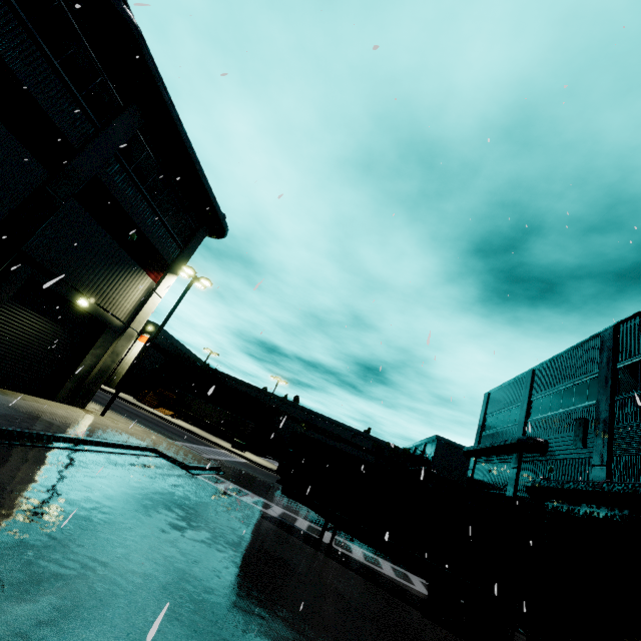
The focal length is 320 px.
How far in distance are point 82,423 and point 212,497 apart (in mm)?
6632

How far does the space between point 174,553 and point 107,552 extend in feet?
4.97

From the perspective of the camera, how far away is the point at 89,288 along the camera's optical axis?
15641mm

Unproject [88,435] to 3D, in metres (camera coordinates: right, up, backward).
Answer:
(-8.83, -4.37, -12.20)

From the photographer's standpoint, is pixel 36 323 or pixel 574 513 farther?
pixel 36 323

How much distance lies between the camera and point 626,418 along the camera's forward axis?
1456 centimetres

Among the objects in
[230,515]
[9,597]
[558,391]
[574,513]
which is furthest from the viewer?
[558,391]

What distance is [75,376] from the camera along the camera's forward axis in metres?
16.5

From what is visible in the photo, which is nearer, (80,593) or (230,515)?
(80,593)

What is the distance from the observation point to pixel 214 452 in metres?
28.5

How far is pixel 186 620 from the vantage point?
4.83 m

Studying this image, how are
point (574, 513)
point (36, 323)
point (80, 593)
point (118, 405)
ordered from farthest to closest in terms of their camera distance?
point (118, 405), point (36, 323), point (574, 513), point (80, 593)

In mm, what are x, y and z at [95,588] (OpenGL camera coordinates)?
(-3242, -3863, -4621)

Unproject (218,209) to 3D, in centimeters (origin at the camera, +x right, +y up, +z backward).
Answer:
(-660, 718, -2080)

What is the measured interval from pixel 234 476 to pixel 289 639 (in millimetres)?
16210

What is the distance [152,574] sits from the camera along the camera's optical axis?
561 centimetres

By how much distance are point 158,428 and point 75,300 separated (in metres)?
15.8

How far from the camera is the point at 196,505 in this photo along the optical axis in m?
10.7

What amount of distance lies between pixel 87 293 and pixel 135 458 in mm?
8262

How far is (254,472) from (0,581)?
2541 cm

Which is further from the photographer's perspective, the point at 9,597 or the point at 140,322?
the point at 140,322

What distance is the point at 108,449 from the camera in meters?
12.4

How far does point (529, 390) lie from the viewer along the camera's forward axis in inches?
937
